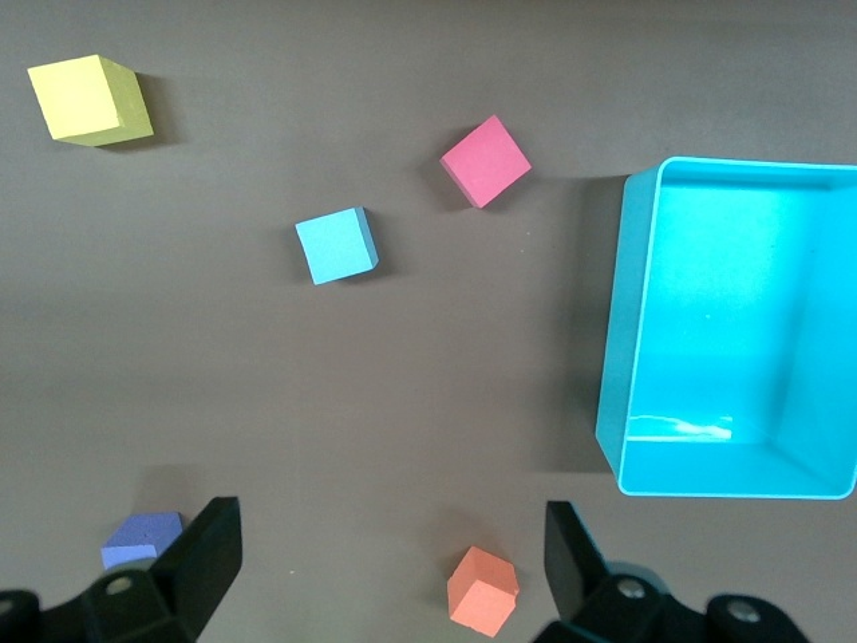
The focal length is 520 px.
Question: Figure out the distance from the fingertips to the blue block at 338,241. I need it in cm.
Answer: 35.7

